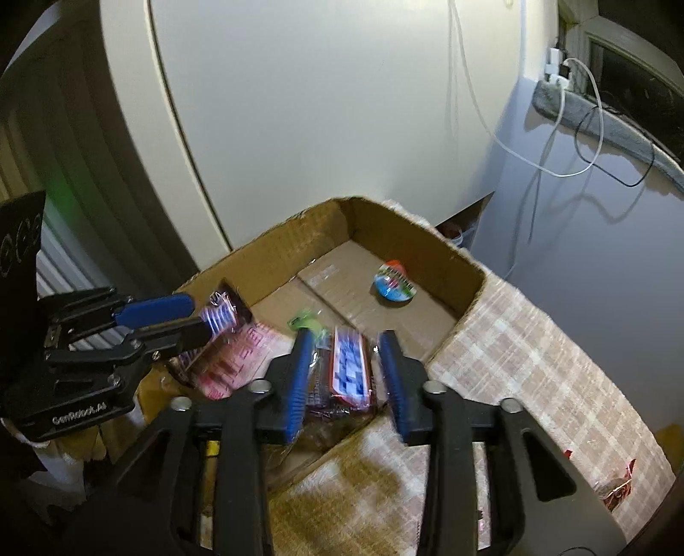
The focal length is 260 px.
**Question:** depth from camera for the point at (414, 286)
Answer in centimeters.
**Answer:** 25.1 cm

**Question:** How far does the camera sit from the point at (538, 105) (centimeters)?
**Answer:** 35.1 cm

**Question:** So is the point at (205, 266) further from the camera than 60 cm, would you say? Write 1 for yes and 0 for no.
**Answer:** 0

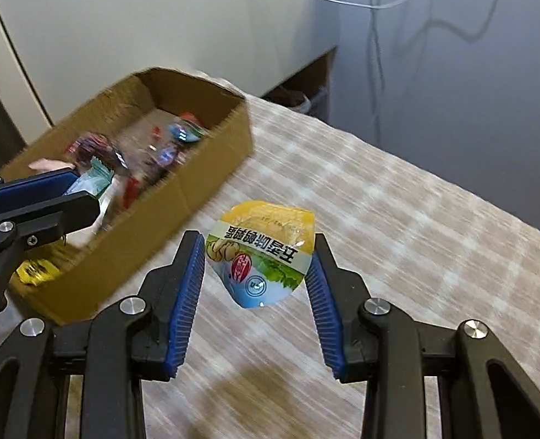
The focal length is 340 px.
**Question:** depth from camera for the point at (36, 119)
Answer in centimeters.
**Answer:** 31.6 cm

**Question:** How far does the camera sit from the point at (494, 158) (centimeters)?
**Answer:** 62.1 cm

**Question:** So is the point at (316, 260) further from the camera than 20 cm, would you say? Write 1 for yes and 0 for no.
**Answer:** 0

